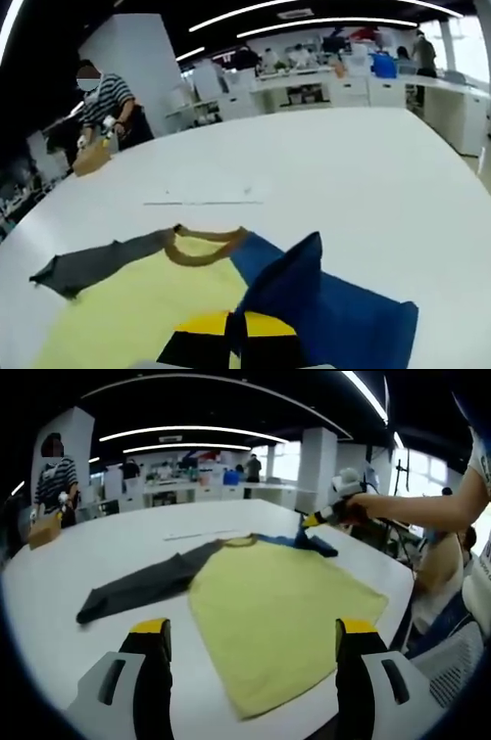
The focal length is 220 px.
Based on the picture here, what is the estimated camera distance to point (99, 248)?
357mm

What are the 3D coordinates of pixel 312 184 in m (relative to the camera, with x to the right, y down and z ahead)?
(0.117, -0.002, 0.365)

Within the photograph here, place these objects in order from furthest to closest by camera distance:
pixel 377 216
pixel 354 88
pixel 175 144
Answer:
pixel 354 88, pixel 175 144, pixel 377 216

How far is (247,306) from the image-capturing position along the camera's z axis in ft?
0.330

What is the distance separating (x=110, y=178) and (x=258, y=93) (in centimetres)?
197.9

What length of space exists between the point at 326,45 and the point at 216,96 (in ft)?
13.499

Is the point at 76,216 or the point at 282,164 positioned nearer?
the point at 282,164

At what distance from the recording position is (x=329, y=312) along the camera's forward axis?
16.4cm

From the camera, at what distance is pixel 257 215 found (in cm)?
33.3

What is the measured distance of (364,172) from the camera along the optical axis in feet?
1.175

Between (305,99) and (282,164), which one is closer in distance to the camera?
(282,164)

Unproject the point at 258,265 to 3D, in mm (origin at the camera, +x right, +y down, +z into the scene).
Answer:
(16, 95, 239)

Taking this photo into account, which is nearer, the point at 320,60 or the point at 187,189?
the point at 187,189

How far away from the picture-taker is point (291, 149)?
0.514 m

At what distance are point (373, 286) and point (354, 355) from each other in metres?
0.078

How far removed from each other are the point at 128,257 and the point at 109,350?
171 millimetres

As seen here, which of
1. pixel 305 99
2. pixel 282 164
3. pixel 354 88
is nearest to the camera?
pixel 282 164

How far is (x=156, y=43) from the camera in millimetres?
2605

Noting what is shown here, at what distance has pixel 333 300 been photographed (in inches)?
6.88

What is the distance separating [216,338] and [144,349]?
179 mm

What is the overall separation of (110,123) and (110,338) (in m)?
1.383

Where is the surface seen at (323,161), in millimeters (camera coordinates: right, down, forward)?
(163, -51, 429)

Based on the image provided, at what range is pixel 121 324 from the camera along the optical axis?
0.196 meters
